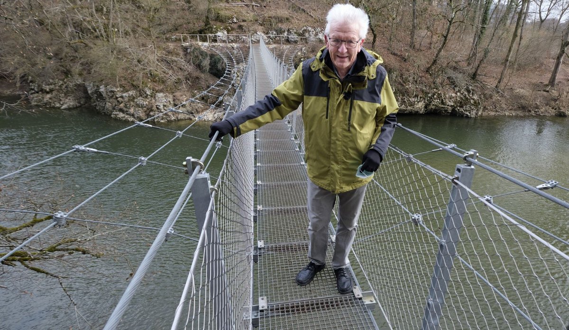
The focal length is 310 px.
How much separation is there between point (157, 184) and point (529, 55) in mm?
18988

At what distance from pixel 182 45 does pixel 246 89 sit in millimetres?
12191

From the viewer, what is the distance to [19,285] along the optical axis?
438 cm

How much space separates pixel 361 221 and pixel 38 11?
1155 cm

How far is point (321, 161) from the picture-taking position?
5.07 ft

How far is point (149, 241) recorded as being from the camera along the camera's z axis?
5.23 meters

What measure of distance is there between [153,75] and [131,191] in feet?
26.4

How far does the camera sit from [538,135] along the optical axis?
10.8m

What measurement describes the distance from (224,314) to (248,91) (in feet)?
13.2

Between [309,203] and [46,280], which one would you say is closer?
[309,203]

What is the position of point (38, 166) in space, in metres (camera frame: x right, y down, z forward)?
(-5.83, 0.03, 7.32)

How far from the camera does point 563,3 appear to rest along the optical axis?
13.6 meters

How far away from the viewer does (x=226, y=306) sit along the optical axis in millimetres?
1424

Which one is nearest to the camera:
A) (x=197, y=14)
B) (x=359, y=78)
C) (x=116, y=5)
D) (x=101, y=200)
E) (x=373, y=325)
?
(x=359, y=78)

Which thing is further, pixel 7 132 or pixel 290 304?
pixel 7 132

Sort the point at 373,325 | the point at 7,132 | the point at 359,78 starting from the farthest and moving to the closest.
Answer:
the point at 7,132, the point at 373,325, the point at 359,78

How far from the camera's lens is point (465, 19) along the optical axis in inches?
531

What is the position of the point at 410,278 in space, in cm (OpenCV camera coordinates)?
(175, 157, 427)

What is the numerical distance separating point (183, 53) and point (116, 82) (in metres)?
3.63

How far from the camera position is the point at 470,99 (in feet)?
44.4

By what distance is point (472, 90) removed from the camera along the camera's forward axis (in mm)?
13711

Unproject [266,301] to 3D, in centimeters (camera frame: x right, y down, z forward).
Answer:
(-11, 81, 183)

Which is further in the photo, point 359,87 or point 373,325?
point 373,325
